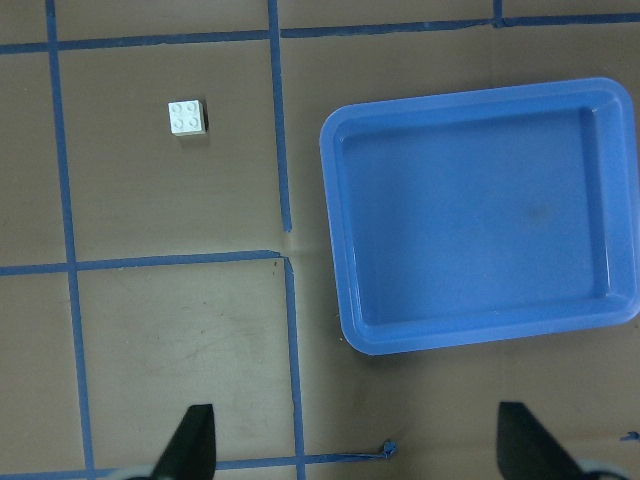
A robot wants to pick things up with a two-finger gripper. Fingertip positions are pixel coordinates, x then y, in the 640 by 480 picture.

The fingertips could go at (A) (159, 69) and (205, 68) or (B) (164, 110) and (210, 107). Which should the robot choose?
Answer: B

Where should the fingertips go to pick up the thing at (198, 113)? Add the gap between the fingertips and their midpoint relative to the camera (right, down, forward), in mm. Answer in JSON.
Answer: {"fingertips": [[163, 122], [214, 116]], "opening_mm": 55, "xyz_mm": [-146, -134, 506]}

